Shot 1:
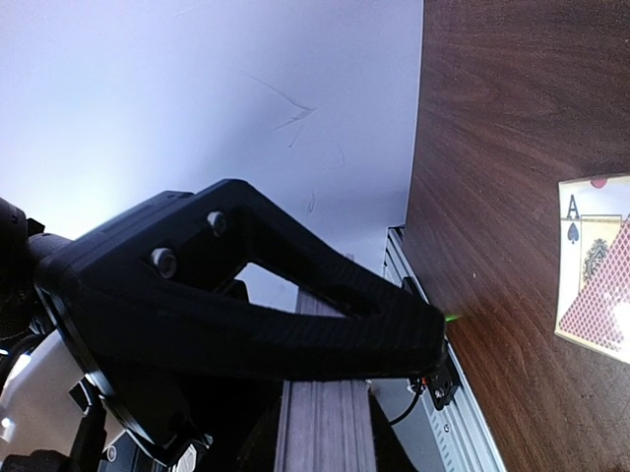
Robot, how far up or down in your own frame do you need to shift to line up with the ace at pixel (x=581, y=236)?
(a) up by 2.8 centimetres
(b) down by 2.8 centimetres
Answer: (a)
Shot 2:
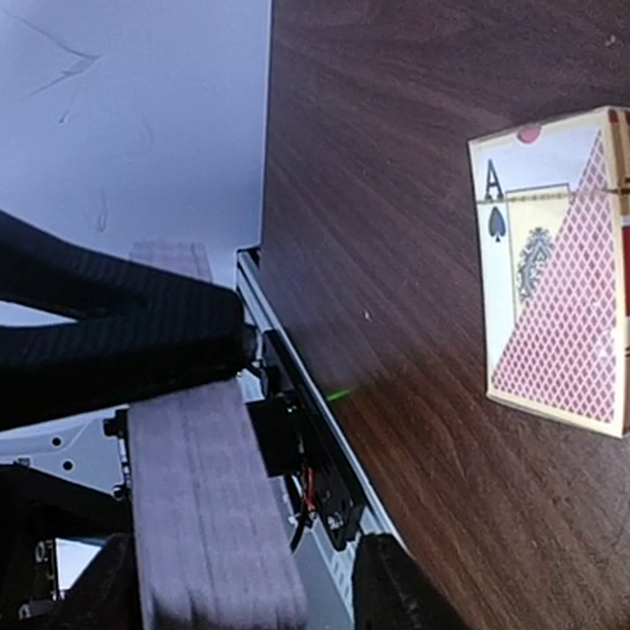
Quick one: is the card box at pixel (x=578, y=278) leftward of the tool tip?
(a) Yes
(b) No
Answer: (b)
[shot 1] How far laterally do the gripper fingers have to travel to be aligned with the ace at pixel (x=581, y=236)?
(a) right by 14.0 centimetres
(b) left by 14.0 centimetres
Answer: (a)
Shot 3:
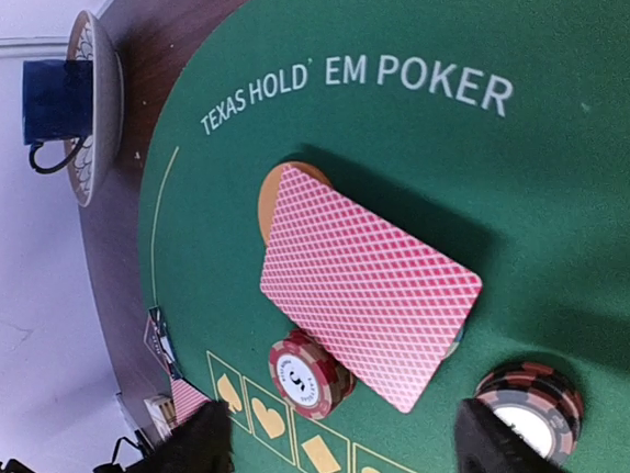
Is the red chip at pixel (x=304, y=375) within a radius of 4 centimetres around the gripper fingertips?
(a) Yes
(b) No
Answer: (b)
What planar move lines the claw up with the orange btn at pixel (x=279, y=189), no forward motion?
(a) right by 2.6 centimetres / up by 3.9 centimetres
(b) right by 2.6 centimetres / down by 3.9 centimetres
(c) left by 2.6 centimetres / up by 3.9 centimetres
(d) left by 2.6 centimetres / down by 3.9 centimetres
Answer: (c)
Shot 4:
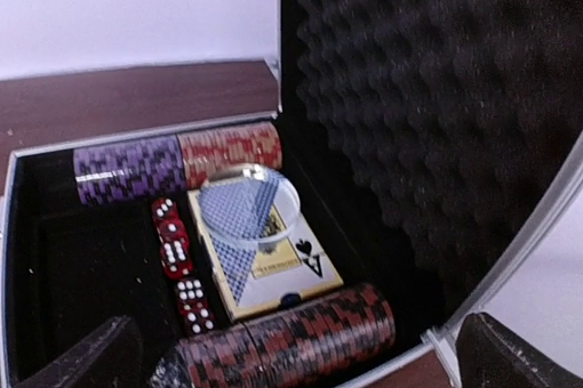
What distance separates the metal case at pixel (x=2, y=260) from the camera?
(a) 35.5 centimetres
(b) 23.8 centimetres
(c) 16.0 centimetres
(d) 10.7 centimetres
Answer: (c)
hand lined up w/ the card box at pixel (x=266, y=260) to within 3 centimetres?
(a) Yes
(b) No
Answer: (b)
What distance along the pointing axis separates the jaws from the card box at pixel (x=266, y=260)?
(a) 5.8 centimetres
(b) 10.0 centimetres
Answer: (b)
